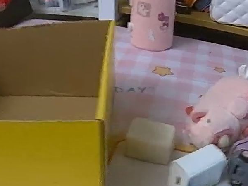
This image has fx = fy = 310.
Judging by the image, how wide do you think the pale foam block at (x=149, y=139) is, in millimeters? Roughly 54 mm.
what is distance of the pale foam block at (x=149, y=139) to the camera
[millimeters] Roughly 333 mm.
